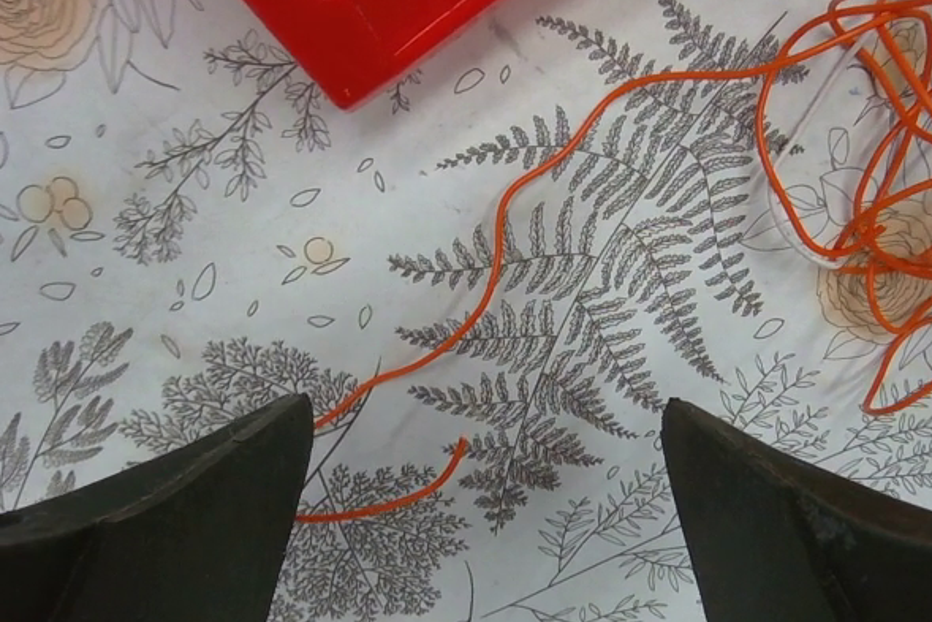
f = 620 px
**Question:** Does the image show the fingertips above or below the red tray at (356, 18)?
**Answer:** below

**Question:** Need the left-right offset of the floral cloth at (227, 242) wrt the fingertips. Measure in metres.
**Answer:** left by 0.07m

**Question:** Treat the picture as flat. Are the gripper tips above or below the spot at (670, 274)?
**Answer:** below

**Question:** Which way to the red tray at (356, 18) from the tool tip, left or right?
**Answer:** left

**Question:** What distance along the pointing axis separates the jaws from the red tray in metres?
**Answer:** 0.03m

